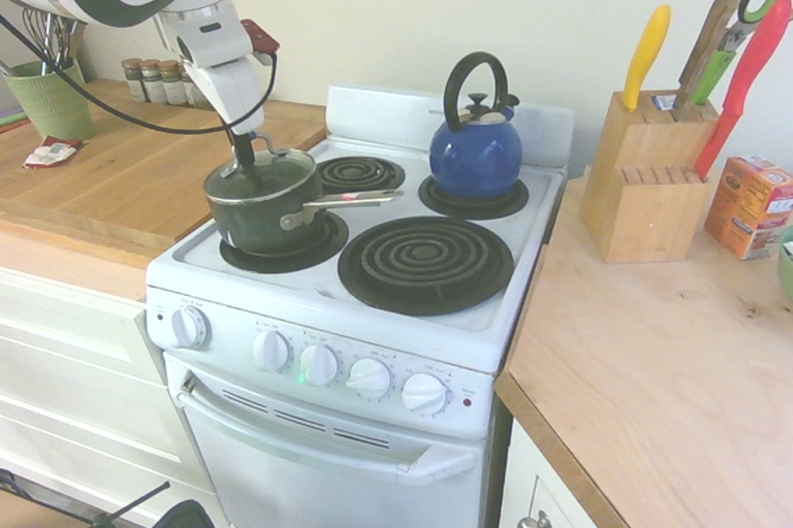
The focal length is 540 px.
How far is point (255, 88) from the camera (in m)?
0.579
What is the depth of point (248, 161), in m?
0.725
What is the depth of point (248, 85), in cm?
57.4
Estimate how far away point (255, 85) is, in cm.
57.8
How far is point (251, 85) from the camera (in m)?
0.575
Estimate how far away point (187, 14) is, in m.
0.553
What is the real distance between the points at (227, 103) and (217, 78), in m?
0.026
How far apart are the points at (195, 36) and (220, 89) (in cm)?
5.5
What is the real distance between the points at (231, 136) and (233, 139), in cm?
0.5
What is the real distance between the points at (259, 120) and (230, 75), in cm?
5.6
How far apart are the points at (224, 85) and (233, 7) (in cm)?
9.1
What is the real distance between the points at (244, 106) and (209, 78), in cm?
4.3
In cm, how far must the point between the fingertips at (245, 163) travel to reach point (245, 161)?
1.1
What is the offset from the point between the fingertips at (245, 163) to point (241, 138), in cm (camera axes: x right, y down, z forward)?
0.8, -2.5, -4.1
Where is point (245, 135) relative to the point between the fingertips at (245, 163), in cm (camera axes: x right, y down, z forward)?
1.3, -2.9, -4.0
